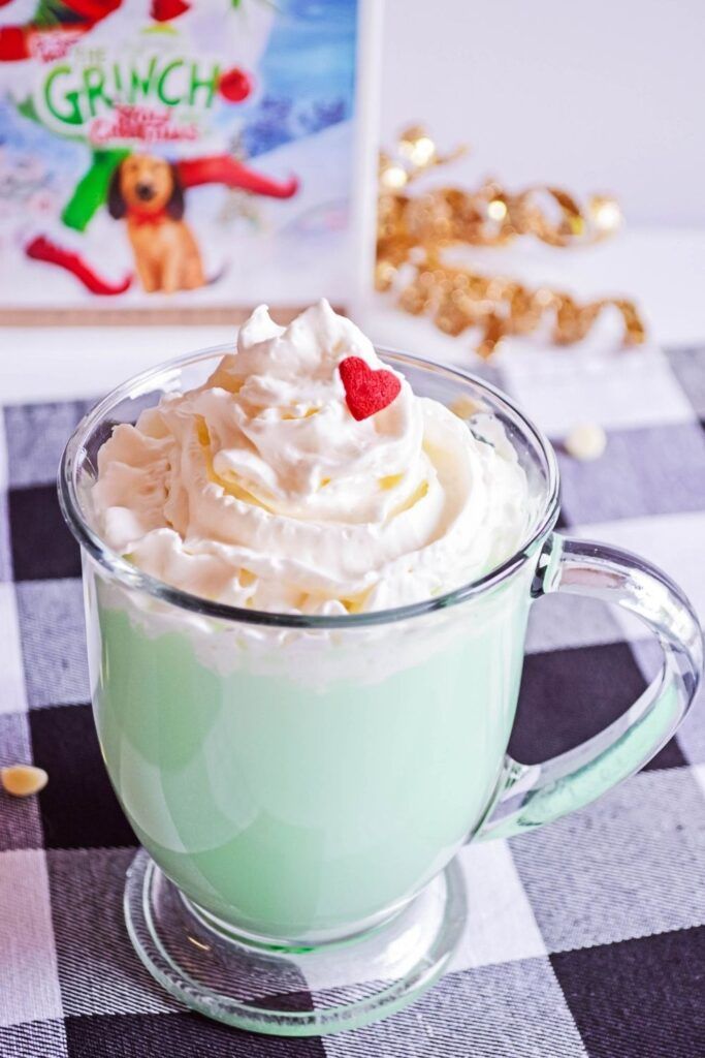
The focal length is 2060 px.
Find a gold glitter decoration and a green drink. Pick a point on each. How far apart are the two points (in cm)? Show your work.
Gold glitter decoration: pixel (483, 227), depth ≈ 63.9 cm
Green drink: pixel (306, 759), depth ≈ 36.9 cm
Gap across the image ≈ 14.3 cm
Depth gap = 63.9 - 36.9 = 27.0 cm
Distance = sqrt(gap across the image^2 + depth gap^2) = sqrt(14.3^2 + 27.0^2) = 30.6 cm
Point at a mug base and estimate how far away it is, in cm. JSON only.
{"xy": [290, 972], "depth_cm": 41.8}
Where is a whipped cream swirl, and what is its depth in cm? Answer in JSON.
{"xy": [308, 483], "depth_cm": 36.8}
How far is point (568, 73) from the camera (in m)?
0.666
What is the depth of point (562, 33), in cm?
65.3
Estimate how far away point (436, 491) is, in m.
0.380
